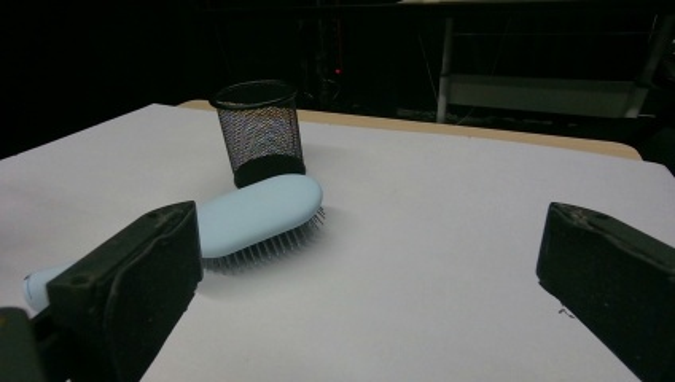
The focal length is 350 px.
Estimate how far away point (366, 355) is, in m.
0.206
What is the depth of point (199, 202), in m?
0.363
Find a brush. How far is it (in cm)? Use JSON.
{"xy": [261, 220], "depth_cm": 26.1}
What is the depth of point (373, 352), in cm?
20.8
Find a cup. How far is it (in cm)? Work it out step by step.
Location: (253, 104)
Edges: (224, 138), (296, 123)
Apparent size = sqrt((296 - 224)^2 + (138 - 123)^2) = 74 px
Real size: about 7.3 cm
Distance from the camera = focal length * real size / apparent size = 350 * 7.3 / 74 = 34.5 cm
